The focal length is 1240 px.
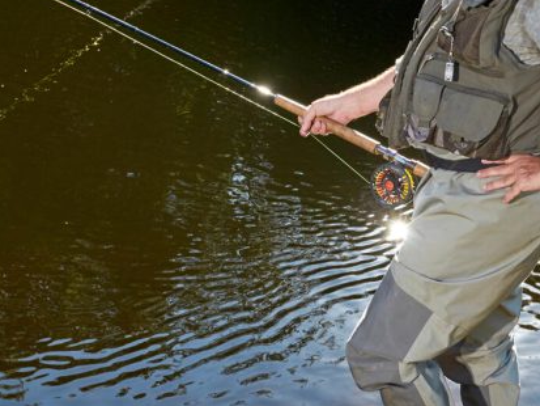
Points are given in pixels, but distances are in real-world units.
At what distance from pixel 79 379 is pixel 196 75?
3.45 m

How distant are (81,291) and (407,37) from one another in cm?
469

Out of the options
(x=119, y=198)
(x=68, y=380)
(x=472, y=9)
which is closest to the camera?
(x=472, y=9)

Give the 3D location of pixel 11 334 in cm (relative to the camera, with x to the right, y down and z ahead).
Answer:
(-97, 49, 462)

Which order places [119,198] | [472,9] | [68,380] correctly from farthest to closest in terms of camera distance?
[119,198]
[68,380]
[472,9]

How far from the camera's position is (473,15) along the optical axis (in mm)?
3002

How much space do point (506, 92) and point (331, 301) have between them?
208 centimetres

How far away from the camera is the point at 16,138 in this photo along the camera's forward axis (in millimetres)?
6436

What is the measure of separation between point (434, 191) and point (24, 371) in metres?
1.81

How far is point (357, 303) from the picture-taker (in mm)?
4980

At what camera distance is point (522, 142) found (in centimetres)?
308

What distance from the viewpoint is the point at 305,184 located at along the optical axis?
240 inches

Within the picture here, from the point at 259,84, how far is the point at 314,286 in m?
2.75

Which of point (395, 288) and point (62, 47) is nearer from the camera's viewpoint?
point (395, 288)

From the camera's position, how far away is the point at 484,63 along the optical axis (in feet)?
9.93

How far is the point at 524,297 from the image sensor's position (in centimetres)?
500

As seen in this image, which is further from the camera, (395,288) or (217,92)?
(217,92)

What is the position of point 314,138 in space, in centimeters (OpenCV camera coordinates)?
(23, -34, 659)

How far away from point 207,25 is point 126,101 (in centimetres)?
176

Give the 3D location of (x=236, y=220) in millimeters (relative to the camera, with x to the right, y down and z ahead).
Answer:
(-157, 81, 5707)

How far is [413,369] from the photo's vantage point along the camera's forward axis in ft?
10.5

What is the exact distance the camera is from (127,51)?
779 cm

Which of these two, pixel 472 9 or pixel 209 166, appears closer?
pixel 472 9
